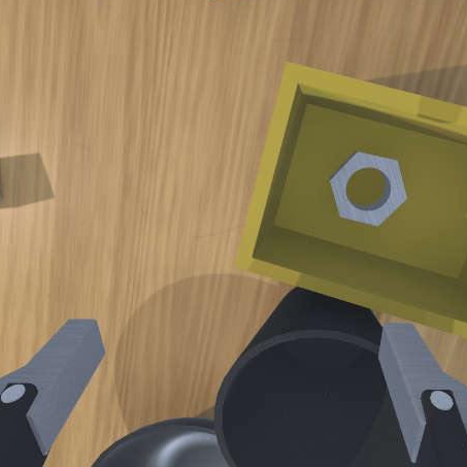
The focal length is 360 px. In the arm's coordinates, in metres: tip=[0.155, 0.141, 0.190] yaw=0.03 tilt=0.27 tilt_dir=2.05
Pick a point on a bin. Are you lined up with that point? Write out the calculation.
Bin: at (455, 219)
Where the gripper would land: (279, 251)
Error right in the picture ≈ 0.091 m
Error up in the picture ≈ 0.021 m
Picture right, in the arm's axes = (cos(yaw), sin(yaw)) = (cos(0.03), sin(0.03)) = (1.000, 0.030)
Picture up, in the arm's axes = (-sin(yaw), cos(yaw)) = (-0.030, 1.000)
Move = error right × picture right + error up × picture up = 0.091 × (1.000, 0.030) + 0.021 × (-0.030, 1.000) = (0.090, 0.024) m
New position = tip + move = (0.155, 0.141) + (0.090, 0.024) = (0.245, 0.165) m
Length of the move = √(0.090² + 0.024²) = 0.093 m
Lined up (within 0.02 m)? 0.093 ≥ 0.02, so no
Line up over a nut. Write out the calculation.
Nut: at (380, 205)
Where the gripper would land: (279, 251)
Error right in the picture ≈ 0.051 m
Error up in the picture ≈ 0.029 m
Picture right, in the arm's axes = (cos(yaw), sin(yaw)) = (cos(0.03), sin(0.03)) = (1.000, 0.030)
Picture up, in the arm's axes = (-sin(yaw), cos(yaw)) = (-0.030, 1.000)
Move = error right × picture right + error up × picture up = 0.051 × (1.000, 0.030) + 0.029 × (-0.030, 1.000) = (0.050, 0.031) m
New position = tip + move = (0.155, 0.141) + (0.050, 0.031) = (0.205, 0.172) m
Length of the move = √(0.050² + 0.031²) = 0.059 m
Already lined up (within 0.02 m)? 0.059 ≥ 0.02, so no
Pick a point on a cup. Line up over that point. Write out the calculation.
Cup: at (310, 391)
Where the gripper would land: (279, 251)
Error right in the picture ≈ 0.020 m
Error up in the picture ≈ -0.072 m
Picture right, in the arm's axes = (cos(yaw), sin(yaw)) = (cos(0.03), sin(0.03)) = (1.000, 0.030)
Picture up, in the arm's axes = (-sin(yaw), cos(yaw)) = (-0.030, 1.000)
Move = error right × picture right + error up × picture up = 0.020 × (1.000, 0.030) + (-0.072) × (-0.030, 1.000) = (0.022, -0.071) m
New position = tip + move = (0.155, 0.141) + (0.022, -0.071) = (0.177, 0.070) m
Length of the move = √(0.022² + (-0.071)²) = 0.074 m
Already lined up (within 0.02 m)? 0.074 ≥ 0.02, so no
